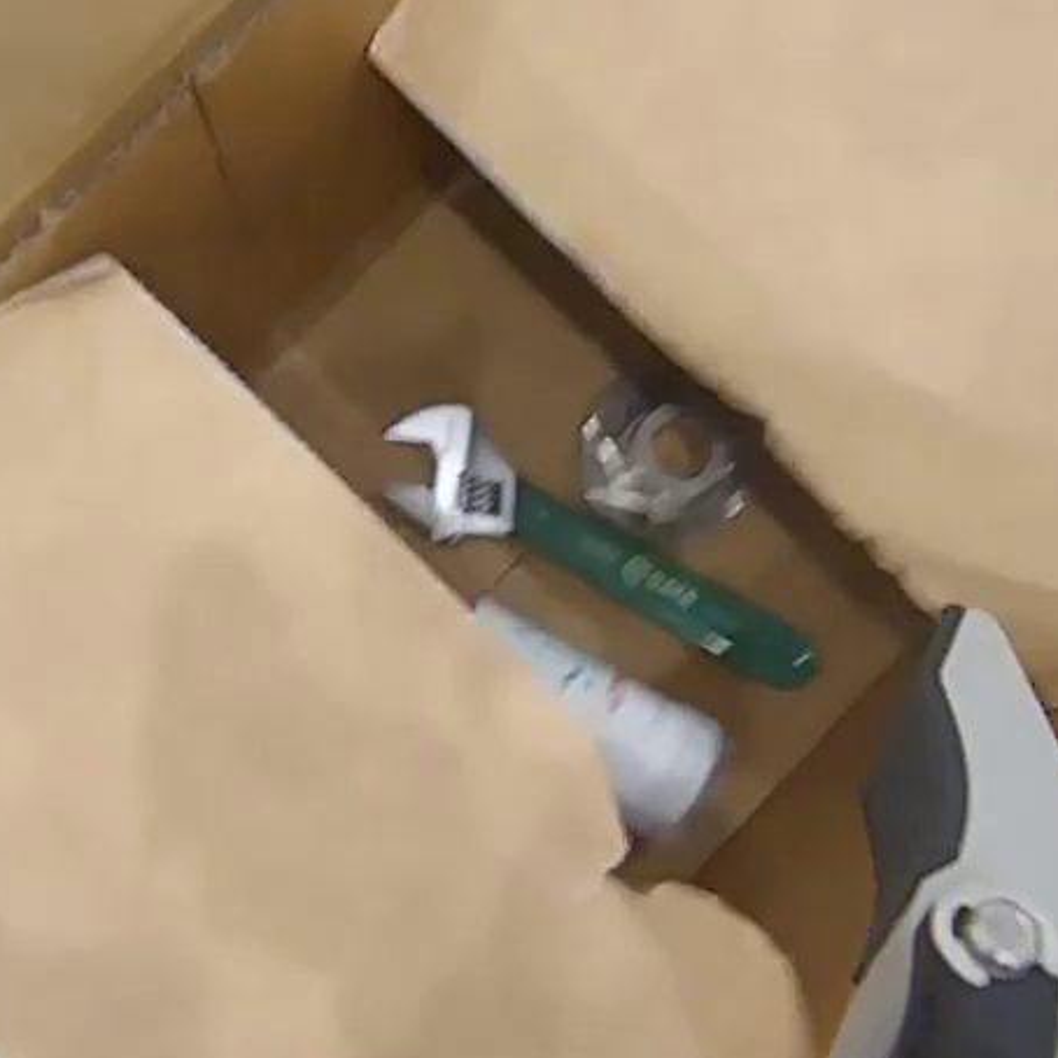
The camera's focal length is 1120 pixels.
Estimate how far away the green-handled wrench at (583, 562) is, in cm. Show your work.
Physical size ≈ 14.0 cm
Opposite edges: (387, 431), (769, 686)
Size in the image = sqrt((769 - 387)^2 + (686 - 431)^2) = 459 px
Distance = focal length * physical size / size in the image = 1120 * 14.0 / 459 = 34.2 cm
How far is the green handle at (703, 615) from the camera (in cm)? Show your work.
Physical size ≈ 10.0 cm
Opposite edges: (516, 511), (811, 675)
Size in the image = sqrt((811 - 516)^2 + (675 - 511)^2) = 338 px
Distance = focal length * physical size / size in the image = 1120 * 10.0 / 338 = 33.1 cm
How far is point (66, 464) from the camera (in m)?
0.22
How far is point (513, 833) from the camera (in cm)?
22.0
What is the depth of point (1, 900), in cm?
20.5
